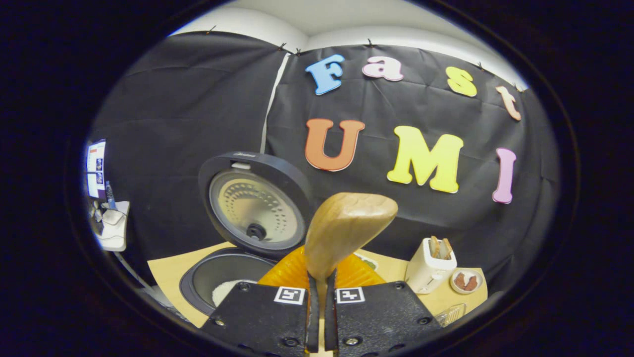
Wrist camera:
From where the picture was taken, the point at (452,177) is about 548 millimetres away.
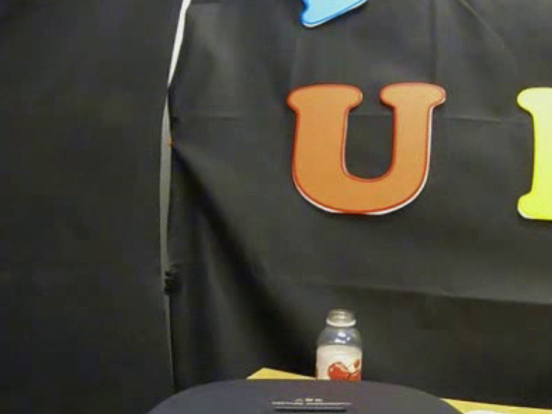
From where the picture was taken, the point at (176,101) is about 991 millimetres away.
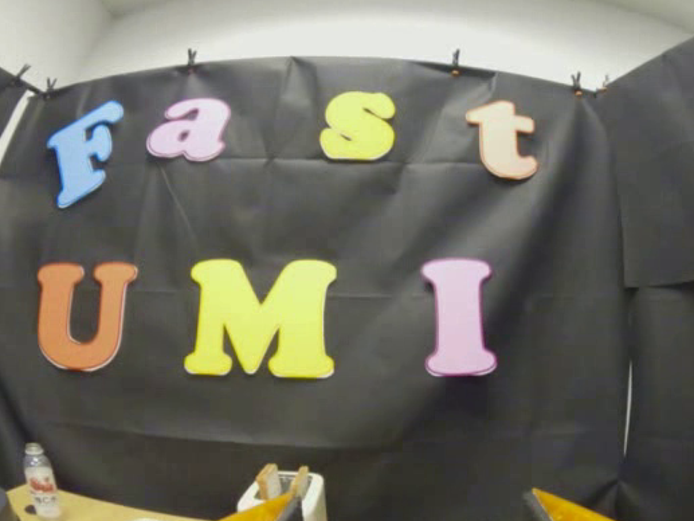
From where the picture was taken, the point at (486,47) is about 1349 millimetres away.
